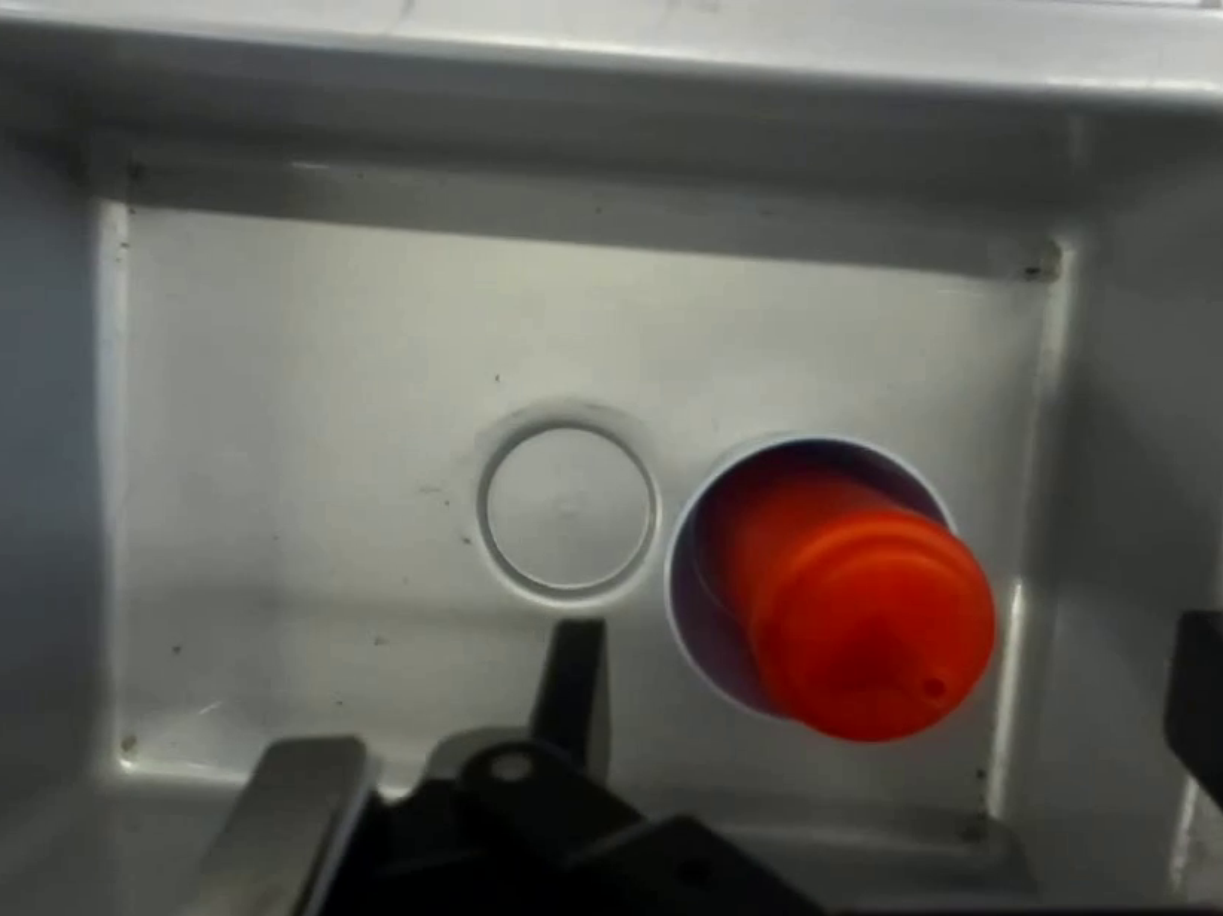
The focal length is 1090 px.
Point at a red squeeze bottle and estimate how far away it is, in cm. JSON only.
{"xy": [847, 577], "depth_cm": 14.9}
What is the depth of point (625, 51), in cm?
16.5
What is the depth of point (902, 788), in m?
0.252
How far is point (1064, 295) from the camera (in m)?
0.236
